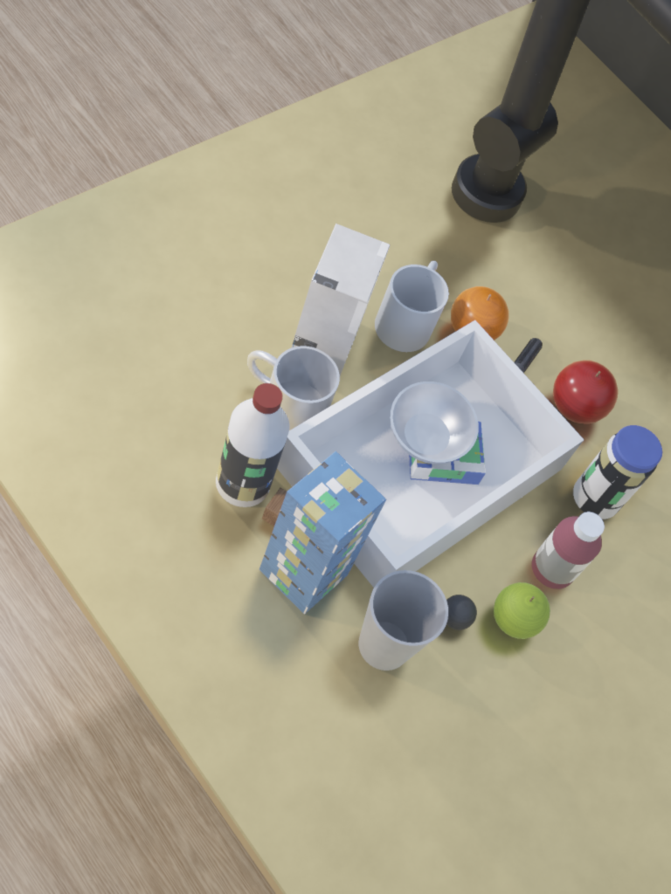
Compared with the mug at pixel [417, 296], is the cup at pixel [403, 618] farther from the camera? No
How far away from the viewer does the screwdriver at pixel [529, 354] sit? 1.60 m
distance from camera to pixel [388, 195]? 1.71 m
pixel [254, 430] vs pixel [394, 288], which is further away Pixel [394, 288]
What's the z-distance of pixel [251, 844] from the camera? 1.25 m
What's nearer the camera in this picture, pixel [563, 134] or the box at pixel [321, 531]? The box at pixel [321, 531]
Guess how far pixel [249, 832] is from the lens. 1.26 m
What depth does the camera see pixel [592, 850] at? 1.32 m
